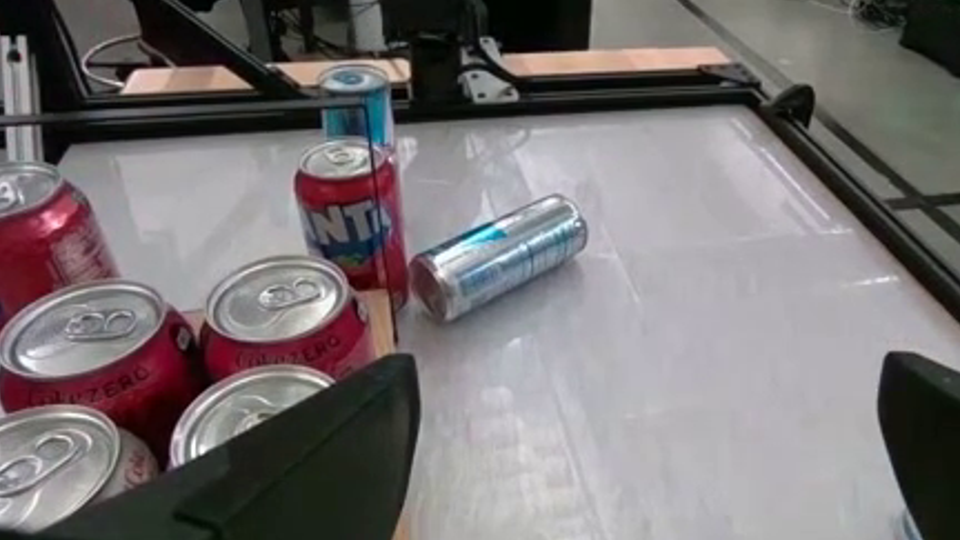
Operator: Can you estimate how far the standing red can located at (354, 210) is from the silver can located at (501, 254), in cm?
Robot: approximately 10.9 cm
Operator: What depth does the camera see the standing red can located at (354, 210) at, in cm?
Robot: approximately 45.5 cm
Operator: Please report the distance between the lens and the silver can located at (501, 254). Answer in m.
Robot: approximately 0.517 m
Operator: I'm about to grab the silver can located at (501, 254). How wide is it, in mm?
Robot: approximately 53 mm
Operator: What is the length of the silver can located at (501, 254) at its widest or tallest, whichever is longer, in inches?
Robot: approximately 5.5 in
